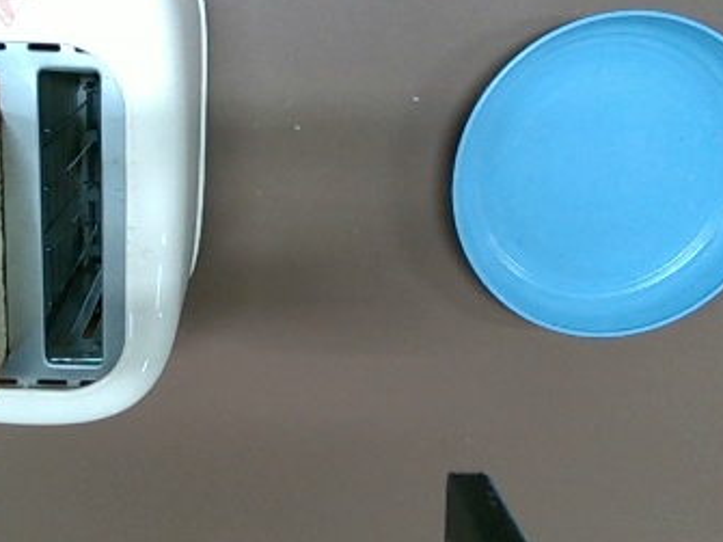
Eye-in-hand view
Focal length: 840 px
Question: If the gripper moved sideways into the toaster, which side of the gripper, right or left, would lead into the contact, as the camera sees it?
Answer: left

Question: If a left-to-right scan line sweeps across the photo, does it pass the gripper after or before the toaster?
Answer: after

